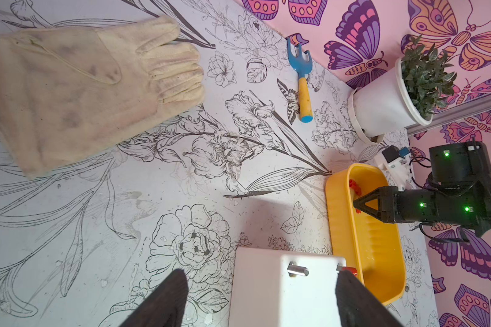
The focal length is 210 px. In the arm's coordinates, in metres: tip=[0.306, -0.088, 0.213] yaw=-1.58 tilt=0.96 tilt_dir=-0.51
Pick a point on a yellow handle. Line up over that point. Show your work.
Yellow handle: at (306, 117)
Where the gripper would land: (169, 257)
Offset right in the image ~ 0.232 m
Offset up in the image ~ 0.249 m
Image right, in the arm's axes = (cos(yaw), sin(yaw)) = (cos(-1.58), sin(-1.58)) = (-0.009, -1.000)
Image up, in the arm's axes = (-sin(yaw), cos(yaw)) = (1.000, -0.009)
Move = offset right * image right + offset up * image up = 0.232 * (-0.009, -1.000) + 0.249 * (1.000, -0.009) = (0.247, -0.234) m
New position = tip + move = (0.306, -0.088) + (0.247, -0.234) = (0.553, -0.322) m
Length of the move = sqrt(0.247**2 + (-0.234)**2) = 0.340 m
Lined up before the move (within 0.02 m)? 0.340 >= 0.02, so no
